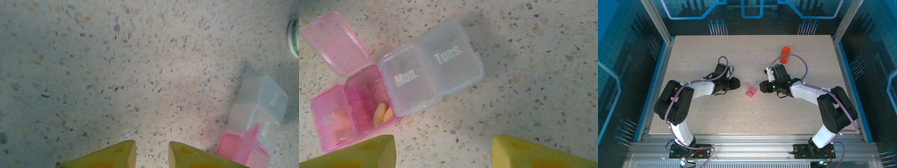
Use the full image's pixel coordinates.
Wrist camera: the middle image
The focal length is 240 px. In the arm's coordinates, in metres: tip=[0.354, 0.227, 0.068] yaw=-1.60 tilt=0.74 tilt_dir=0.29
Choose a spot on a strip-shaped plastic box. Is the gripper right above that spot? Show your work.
Strip-shaped plastic box: at (397, 87)
Going straight down, the gripper lands at: (467, 135)
Error right in the picture ≈ -0.038 m
Error up in the picture ≈ 0.029 m
Picture right, in the arm's axes = (cos(yaw), sin(yaw)) = (cos(-1.60), sin(-1.60)) = (-0.029, -1.000)
Picture up, in the arm's axes = (-sin(yaw), cos(yaw)) = (1.000, -0.029)
Move = error right × picture right + error up × picture up = -0.038 × (-0.029, -1.000) + 0.029 × (1.000, -0.029) = (0.030, 0.037) m
Goal = tip + move = (0.354, 0.227) + (0.030, 0.037) = (0.384, 0.264) m
Length of the move = √(0.030² + 0.037²) = 0.048 m
Lined up (within 0.02 m)? 0.048 ≥ 0.02, so no
